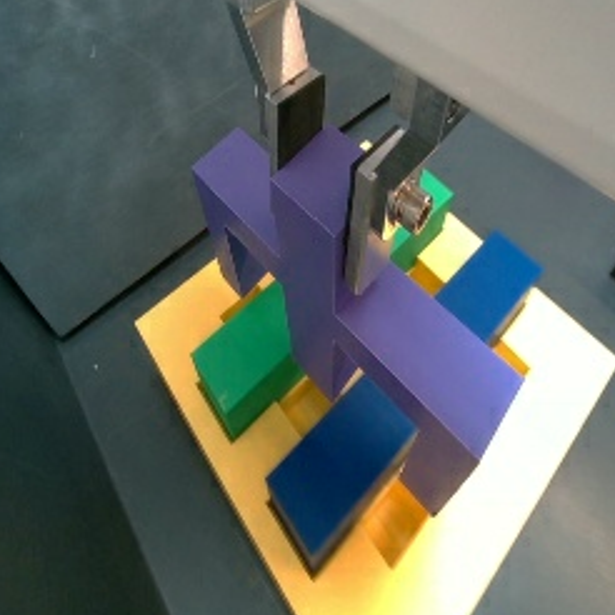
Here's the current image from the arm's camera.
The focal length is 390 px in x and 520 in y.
Are the camera and the surface at (x=273, y=196) less than 200 millimetres apart? (yes/no)
yes
What's the range from the camera to the surface at (x=166, y=581)? A rough figure will do.
245 millimetres
For this photo, is the surface at (x=121, y=203) or the surface at (x=546, y=503) closer to the camera?
the surface at (x=546, y=503)
What's the 3D distance the surface at (x=166, y=581) to the surface at (x=273, y=196)? A rough figure will do.
207 millimetres
